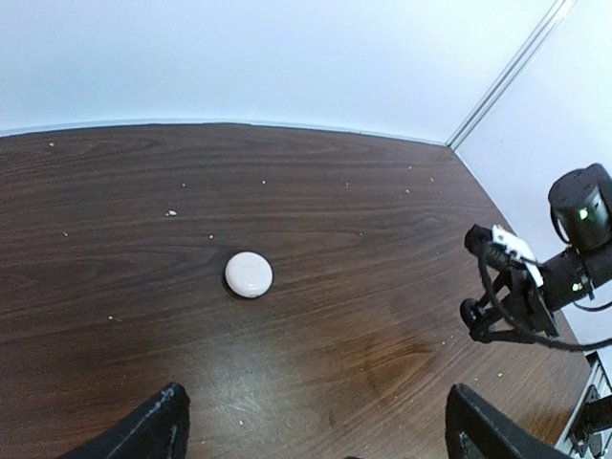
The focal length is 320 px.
In the real scene, the spot at pixel [250, 224] and the spot at pixel [392, 106] are separated by 45.3 cm, point to point.
The spot at pixel [222, 313] lies at a distance from the spot at pixel [503, 101] of about 85.7 cm.
The estimated distance from the spot at pixel [427, 311] to the spot at pixel [579, 319] is 52.2 cm.
